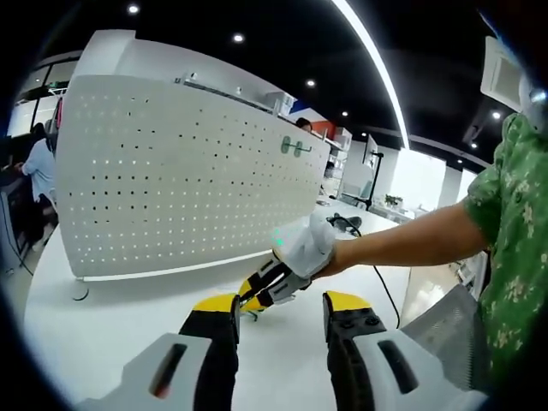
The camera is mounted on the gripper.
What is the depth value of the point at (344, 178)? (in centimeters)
about 495.2 cm
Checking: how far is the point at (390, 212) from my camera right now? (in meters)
about 2.931 m
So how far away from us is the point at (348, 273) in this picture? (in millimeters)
about 512 mm
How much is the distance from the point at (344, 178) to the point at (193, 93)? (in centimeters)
about 519.2 cm
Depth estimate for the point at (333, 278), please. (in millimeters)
about 470 mm
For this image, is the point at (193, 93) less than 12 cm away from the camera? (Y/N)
N
